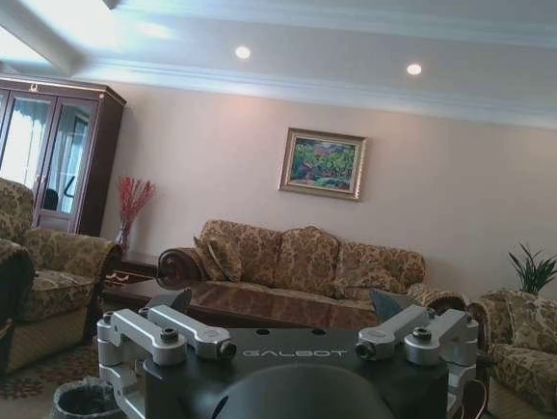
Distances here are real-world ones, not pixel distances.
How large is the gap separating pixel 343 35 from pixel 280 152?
4.107ft

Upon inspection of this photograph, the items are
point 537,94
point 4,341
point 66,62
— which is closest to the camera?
point 4,341

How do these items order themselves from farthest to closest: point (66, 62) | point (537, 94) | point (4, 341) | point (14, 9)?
point (66, 62), point (537, 94), point (14, 9), point (4, 341)

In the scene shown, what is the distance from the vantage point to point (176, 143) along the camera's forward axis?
154.64 inches

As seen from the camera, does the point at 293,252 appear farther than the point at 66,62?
No

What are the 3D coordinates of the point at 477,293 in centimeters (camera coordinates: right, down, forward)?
(183.1, 77.9, 352.5)

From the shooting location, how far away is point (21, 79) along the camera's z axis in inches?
143.08

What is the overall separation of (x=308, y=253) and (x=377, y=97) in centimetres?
173.7

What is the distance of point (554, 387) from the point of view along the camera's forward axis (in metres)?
1.707

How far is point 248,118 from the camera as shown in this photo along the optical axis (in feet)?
12.809

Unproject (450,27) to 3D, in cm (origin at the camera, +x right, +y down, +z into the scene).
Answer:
(130.2, -137.9, 288.6)

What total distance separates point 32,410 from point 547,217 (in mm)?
4215

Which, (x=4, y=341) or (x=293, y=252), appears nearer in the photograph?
(x=4, y=341)

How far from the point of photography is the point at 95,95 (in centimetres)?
357.4

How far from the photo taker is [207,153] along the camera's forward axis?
3.898m

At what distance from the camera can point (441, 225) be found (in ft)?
12.096

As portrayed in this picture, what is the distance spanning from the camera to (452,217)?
12.101ft

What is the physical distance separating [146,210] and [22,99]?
1663 mm

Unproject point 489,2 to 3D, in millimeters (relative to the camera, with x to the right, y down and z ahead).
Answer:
(1457, -1434, 2645)

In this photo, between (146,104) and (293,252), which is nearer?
(293,252)

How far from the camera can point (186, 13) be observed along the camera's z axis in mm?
3008

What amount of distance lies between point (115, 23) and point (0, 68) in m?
1.809

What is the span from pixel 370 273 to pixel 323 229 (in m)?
0.724
